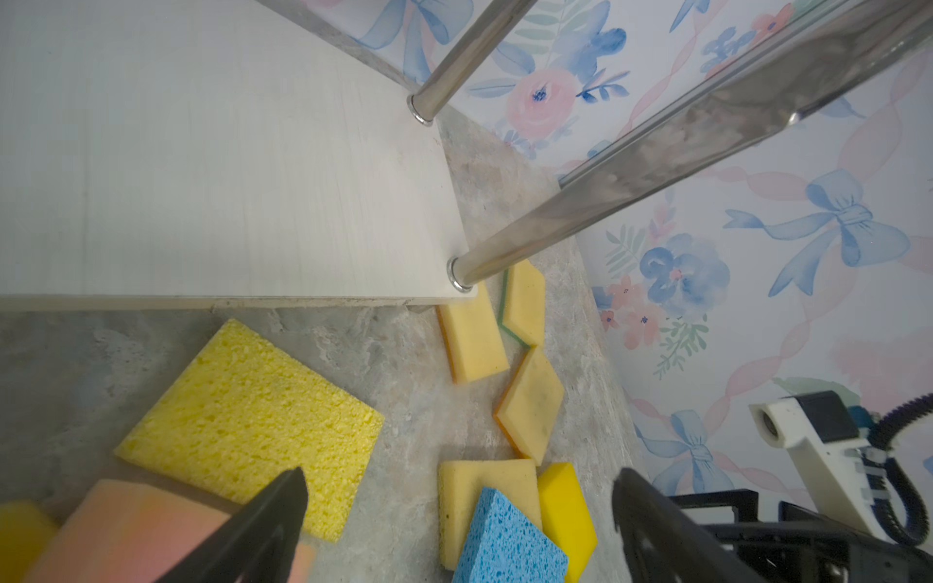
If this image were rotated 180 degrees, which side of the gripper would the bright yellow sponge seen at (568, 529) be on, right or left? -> Left.
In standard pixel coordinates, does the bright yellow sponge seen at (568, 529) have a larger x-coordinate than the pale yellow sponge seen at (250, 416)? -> Yes.
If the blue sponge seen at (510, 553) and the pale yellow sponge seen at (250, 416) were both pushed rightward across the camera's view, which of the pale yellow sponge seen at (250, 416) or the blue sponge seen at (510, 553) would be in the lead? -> The blue sponge.
